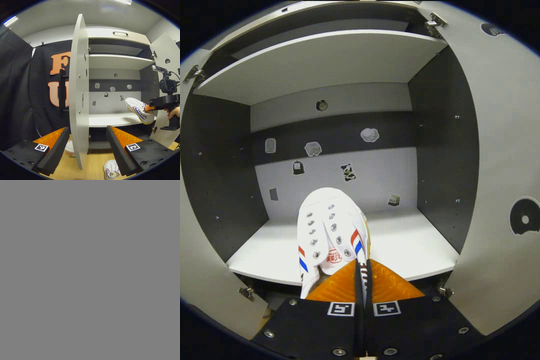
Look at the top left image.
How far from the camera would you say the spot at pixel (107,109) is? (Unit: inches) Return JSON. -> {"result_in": 26.0}
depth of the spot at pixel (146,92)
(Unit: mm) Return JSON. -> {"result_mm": 553}
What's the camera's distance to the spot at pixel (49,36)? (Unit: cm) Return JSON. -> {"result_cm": 101.3}
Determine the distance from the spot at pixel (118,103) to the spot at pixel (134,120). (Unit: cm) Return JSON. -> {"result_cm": 26.5}
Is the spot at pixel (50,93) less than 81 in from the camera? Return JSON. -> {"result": true}
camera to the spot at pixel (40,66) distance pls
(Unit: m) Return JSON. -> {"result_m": 0.884}
